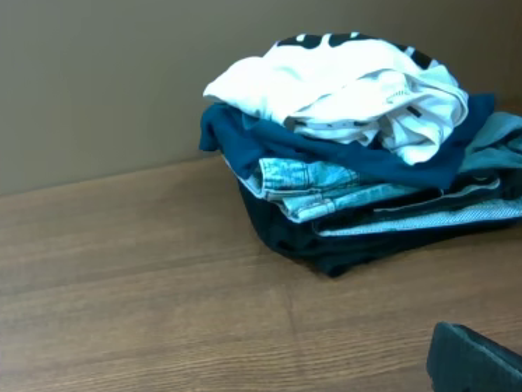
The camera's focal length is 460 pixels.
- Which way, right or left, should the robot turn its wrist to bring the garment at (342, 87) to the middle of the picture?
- Right
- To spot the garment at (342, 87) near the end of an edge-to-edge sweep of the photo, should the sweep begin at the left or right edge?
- Left
